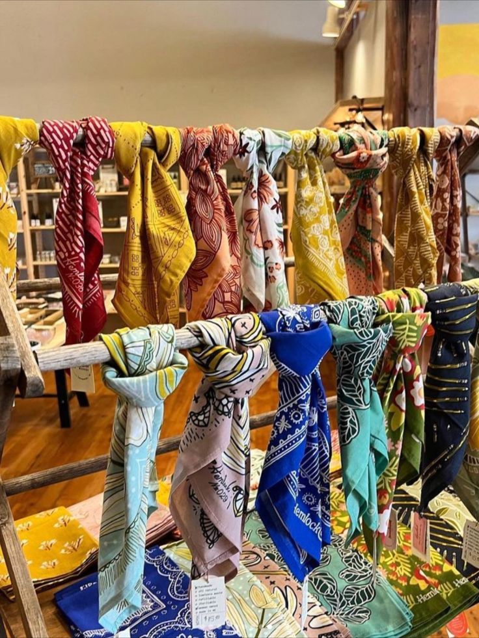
Not the length, the width: how wide is the floral print fabric at (297, 440), in feet? Number only. Answer: 0.3
Along whichever side is longest, how long is the red scarf at (79, 220), in feet? Number only. Answer: 1.2
How far off is the knotted scarf at (132, 460) from whoever took this picture, in feet? Number only. Answer: 4.0
